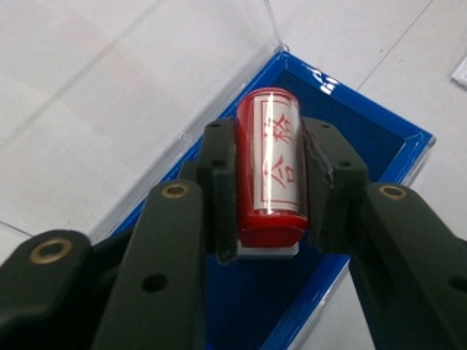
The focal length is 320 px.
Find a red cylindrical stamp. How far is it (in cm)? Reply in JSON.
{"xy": [272, 191], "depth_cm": 9.5}
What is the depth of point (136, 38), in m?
0.19
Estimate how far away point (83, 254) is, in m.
0.06
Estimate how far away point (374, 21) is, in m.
0.18
